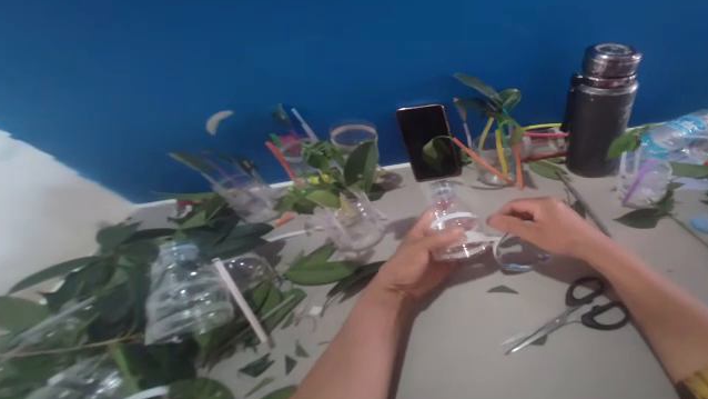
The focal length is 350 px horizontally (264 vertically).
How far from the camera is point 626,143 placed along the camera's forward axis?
1.192 feet

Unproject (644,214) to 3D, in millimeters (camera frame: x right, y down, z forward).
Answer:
(389, 39, 397)

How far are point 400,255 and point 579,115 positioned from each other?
0.349 meters

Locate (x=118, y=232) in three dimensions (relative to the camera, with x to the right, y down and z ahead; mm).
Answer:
(-310, 51, 673)

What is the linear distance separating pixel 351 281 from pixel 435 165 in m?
0.236

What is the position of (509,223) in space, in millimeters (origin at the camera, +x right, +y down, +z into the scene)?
(164, 40, 365)

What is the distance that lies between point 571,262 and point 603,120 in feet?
0.844

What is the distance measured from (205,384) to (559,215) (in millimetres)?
413

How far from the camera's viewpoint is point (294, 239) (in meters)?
0.589

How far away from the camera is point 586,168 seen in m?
0.480

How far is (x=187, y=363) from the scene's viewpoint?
0.490 metres

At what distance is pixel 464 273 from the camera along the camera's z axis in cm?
43.8

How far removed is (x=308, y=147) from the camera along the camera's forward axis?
485mm

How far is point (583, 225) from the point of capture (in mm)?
325

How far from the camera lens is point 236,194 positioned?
2.186 ft

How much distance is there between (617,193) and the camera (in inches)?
16.91

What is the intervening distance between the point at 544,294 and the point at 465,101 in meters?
0.348
